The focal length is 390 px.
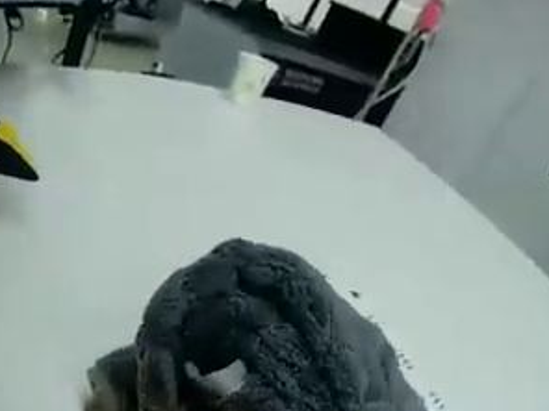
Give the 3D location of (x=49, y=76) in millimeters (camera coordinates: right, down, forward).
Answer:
(-322, -193, 479)

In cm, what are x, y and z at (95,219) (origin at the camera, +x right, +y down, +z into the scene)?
(-13.9, 0.8, 28.4)

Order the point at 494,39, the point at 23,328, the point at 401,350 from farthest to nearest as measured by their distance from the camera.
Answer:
the point at 494,39 → the point at 401,350 → the point at 23,328

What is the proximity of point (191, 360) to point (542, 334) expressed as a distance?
1.730 feet

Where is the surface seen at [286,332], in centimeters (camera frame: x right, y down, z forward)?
(0.4, 4.1, 12.4)

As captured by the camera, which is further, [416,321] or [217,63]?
[217,63]

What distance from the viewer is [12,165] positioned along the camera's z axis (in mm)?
228

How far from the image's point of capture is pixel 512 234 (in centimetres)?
215.0

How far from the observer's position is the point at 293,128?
2.211 feet

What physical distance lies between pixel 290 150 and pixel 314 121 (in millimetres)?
226

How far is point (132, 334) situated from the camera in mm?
213

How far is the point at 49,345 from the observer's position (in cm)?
18.1

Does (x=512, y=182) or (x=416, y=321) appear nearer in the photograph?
(x=416, y=321)

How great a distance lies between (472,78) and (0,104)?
2572 millimetres

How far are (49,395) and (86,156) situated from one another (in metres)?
0.250

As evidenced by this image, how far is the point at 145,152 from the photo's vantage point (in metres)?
0.401

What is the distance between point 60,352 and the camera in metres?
0.180

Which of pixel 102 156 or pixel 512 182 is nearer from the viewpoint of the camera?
pixel 102 156

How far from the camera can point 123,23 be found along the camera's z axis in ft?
11.592

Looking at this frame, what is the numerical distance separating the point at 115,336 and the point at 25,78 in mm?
435

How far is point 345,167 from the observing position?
2.027 feet

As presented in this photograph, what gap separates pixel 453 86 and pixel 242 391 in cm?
266.9

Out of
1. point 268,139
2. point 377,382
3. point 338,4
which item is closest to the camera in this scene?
point 377,382
